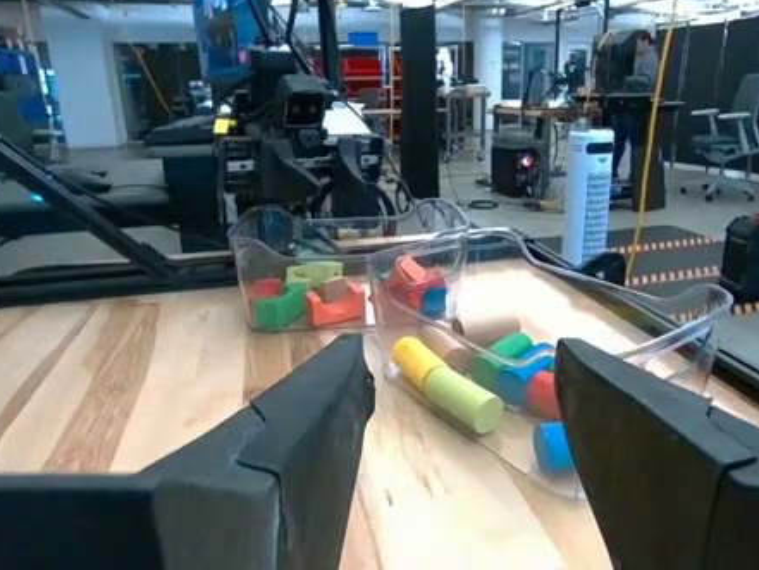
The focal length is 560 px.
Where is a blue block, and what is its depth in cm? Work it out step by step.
Position in the image: (549, 438)
Opposite edges: (545, 424), (558, 472)
Span in pixels = sqrt((558 - 545)**2 + (472 - 424)**2) = 50 px
Actual span ~ 3.1 cm
Distance from the camera = focal length * actual span / span in pixels = 560 * 3.1 / 50 = 34.7 cm
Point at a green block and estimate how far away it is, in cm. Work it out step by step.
Position in the image: (277, 310)
Opposite edges: (255, 306), (303, 306)
Span in pixels = 303 - 255 = 48 px
Actual span ~ 4.9 cm
Distance from the camera = focal length * actual span / span in pixels = 560 * 4.9 / 48 = 57.2 cm
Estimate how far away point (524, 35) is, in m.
5.331
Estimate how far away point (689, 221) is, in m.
4.400
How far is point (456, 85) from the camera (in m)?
5.244
